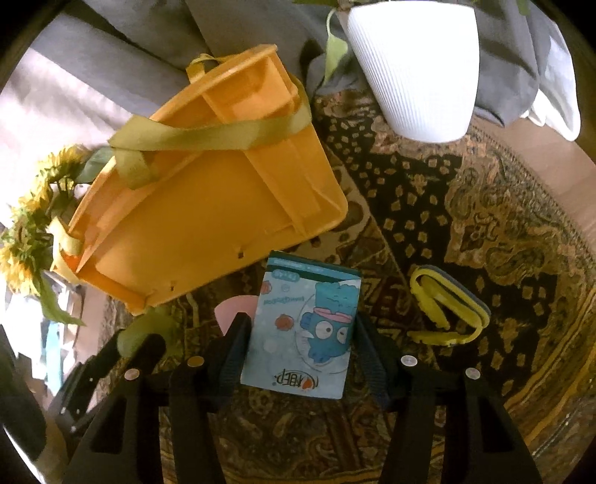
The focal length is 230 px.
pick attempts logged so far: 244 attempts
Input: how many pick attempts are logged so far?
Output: 244 pick attempts have been logged so far.
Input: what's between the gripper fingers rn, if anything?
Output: A light blue packet with a blue cartoon character on it is between the black fingers.
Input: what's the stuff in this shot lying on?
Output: a dark patterned rug
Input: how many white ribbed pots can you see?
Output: just one
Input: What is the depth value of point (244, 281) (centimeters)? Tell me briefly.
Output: Around 19.8 centimeters.
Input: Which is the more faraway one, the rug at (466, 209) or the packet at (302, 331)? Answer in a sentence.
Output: The rug is the farther one.
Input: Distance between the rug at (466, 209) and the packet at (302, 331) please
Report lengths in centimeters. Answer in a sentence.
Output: I'd say 15.8 centimeters.
